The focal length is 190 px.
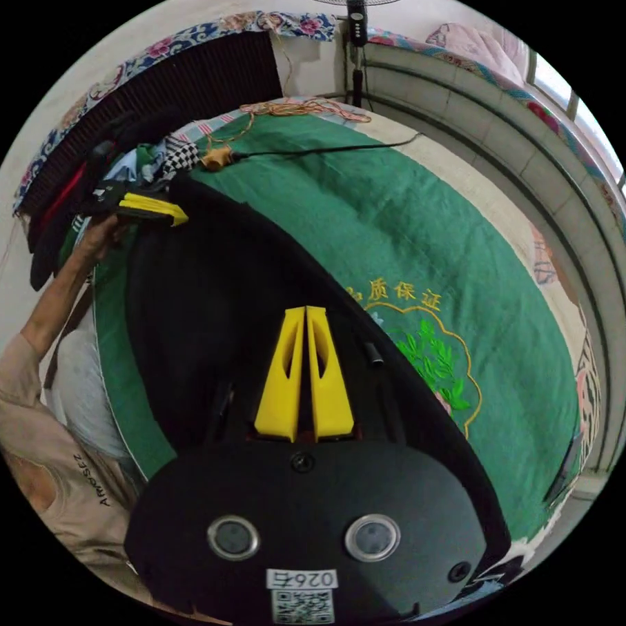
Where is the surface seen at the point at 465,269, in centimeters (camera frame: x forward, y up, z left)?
(26.6, 7.5, -25.9)

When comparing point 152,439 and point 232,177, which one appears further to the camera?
point 232,177

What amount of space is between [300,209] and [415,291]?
24.9 cm

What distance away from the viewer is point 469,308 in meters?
0.250

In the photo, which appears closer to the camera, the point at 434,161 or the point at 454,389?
the point at 454,389

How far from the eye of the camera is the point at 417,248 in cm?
28.8

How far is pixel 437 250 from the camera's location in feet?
0.923

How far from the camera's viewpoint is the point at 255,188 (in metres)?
0.367

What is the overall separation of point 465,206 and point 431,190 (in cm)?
8.4

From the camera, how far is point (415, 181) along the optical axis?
32.4 cm

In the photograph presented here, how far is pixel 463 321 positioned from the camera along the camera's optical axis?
24.7 cm

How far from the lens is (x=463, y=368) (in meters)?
0.228

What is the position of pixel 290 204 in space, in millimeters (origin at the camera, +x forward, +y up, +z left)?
(342, 210, 42)

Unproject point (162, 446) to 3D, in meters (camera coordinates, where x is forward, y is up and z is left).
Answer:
(0.215, -0.223, 0.251)

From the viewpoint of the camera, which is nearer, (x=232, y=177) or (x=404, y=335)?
(x=404, y=335)

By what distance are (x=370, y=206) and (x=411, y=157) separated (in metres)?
0.235

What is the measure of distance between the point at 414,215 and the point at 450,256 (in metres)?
0.098

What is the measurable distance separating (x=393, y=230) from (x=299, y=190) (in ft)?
0.661

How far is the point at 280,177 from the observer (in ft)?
1.219

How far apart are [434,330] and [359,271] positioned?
14.3 centimetres

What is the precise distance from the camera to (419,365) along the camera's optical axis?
0.768 ft
